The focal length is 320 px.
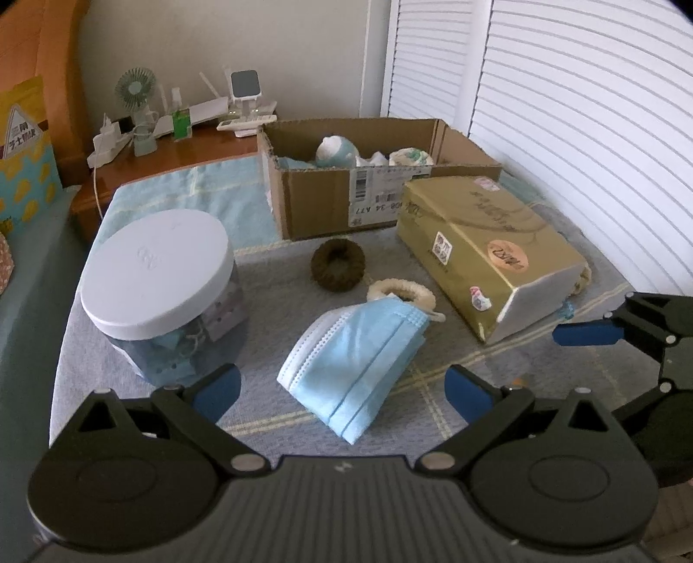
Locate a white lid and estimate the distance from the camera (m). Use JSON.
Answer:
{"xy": [160, 277], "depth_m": 0.149}

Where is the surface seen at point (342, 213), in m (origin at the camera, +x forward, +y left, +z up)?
(0.270, 0.000, 0.067)

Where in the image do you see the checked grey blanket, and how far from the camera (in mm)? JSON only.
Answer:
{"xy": [269, 303], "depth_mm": 231}

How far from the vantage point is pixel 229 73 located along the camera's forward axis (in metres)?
0.64

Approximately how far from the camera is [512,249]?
0.19m

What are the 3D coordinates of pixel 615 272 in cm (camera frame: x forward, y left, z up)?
(27.9, -32.2, 2.3)

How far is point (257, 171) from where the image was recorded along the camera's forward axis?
1.230ft

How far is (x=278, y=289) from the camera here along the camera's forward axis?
240 mm

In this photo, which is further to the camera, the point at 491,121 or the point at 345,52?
the point at 345,52

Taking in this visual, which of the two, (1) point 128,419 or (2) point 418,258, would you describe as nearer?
(1) point 128,419

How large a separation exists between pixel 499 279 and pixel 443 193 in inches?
3.63

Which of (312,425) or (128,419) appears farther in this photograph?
(312,425)

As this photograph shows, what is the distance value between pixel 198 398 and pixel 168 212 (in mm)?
141

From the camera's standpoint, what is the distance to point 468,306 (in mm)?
212

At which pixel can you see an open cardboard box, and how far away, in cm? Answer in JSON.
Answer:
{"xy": [321, 199], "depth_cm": 25.4}

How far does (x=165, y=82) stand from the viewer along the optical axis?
2.139ft

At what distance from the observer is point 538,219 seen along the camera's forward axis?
0.730 feet

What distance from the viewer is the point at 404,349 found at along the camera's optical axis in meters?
0.17

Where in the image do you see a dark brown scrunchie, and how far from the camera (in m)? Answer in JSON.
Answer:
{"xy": [339, 265], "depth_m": 0.251}

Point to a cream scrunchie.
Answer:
(403,295)

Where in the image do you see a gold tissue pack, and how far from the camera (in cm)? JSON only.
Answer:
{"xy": [490, 251], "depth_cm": 18.8}

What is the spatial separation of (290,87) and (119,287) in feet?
2.92

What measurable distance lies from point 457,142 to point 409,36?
1.906 ft
